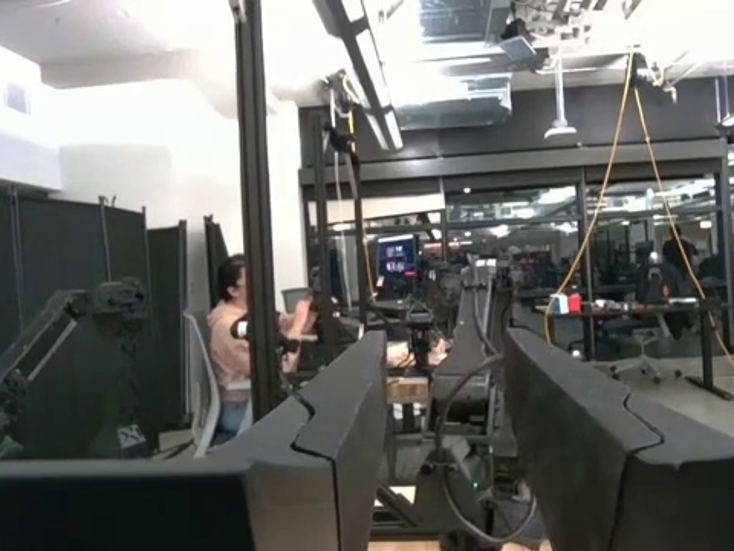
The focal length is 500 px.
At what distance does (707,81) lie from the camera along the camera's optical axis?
4162 mm

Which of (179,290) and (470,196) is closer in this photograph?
(179,290)

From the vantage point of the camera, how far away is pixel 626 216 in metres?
4.390

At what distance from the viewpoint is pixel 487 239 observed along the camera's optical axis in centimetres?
460.9

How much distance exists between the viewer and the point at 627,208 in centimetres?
438.9

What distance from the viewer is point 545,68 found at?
3892 millimetres

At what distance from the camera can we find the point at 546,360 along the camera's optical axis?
8.5 centimetres

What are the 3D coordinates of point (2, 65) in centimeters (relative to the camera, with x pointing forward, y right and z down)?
(374.6, -261.6, -151.5)

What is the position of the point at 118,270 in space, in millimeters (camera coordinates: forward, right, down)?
(3296, -1579, -35)

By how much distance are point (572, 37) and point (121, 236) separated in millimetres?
3381

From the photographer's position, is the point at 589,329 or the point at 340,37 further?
the point at 589,329

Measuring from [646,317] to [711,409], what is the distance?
89.5cm

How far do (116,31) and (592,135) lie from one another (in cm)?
397.7

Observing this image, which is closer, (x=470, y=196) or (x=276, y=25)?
(x=276, y=25)

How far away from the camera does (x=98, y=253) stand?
3147mm

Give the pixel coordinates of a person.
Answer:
(234,345)

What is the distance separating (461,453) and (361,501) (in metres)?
0.476

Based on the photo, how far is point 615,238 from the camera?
4.412m
